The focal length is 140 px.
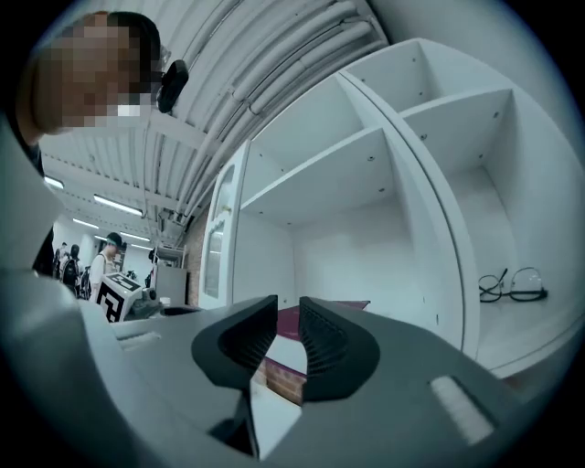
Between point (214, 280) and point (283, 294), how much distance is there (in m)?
0.232

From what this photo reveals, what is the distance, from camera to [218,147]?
3.954 ft

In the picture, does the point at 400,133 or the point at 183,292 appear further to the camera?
the point at 183,292

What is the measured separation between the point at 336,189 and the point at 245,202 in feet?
0.803

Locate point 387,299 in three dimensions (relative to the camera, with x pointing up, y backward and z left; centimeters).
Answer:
(-17.3, -28.9, -24.0)

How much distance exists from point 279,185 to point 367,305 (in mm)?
378

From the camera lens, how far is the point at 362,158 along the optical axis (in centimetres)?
21.8

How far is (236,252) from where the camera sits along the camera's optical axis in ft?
1.148

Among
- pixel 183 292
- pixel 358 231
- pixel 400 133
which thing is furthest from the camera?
pixel 183 292

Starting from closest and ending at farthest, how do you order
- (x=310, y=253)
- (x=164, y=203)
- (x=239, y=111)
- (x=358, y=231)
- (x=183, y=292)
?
1. (x=358, y=231)
2. (x=310, y=253)
3. (x=239, y=111)
4. (x=183, y=292)
5. (x=164, y=203)

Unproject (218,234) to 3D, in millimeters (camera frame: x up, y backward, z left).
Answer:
(-12, -450, 259)

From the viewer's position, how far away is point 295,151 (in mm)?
539

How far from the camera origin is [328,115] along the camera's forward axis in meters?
0.387

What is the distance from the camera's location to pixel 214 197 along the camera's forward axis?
0.589m

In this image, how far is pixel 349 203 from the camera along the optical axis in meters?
0.373

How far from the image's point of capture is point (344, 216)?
422 millimetres

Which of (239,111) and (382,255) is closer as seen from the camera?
(382,255)

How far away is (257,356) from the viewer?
72 millimetres

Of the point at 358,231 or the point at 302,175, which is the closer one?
the point at 302,175

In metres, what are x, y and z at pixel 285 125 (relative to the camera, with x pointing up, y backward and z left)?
(0.382, -0.430, 0.024)

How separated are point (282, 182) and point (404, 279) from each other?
0.369 m

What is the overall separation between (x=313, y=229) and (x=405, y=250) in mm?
295

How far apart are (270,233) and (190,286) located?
2254mm
